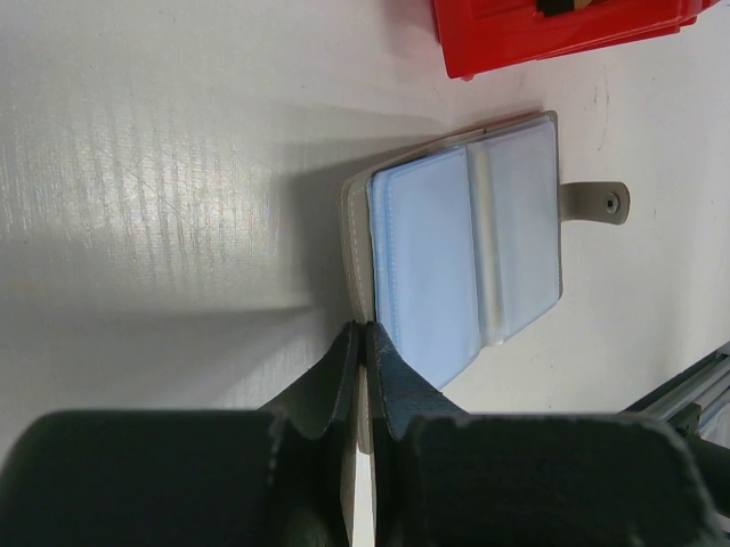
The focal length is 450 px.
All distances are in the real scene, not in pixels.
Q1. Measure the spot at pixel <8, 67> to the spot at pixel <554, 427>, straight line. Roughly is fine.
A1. About 5 in.

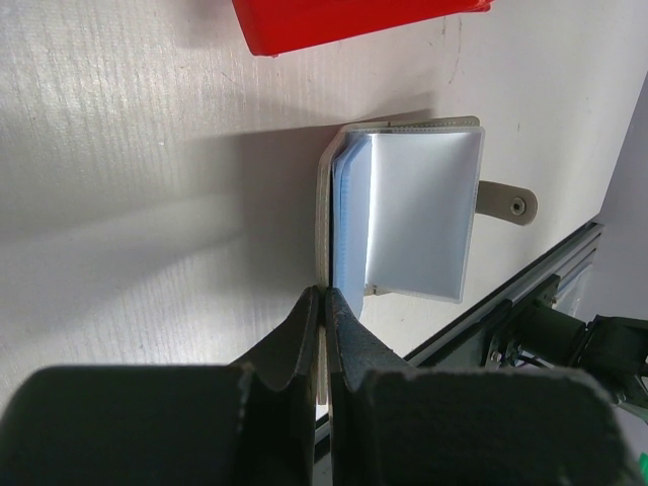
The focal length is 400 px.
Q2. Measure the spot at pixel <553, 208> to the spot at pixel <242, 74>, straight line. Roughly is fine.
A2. About 17 in.

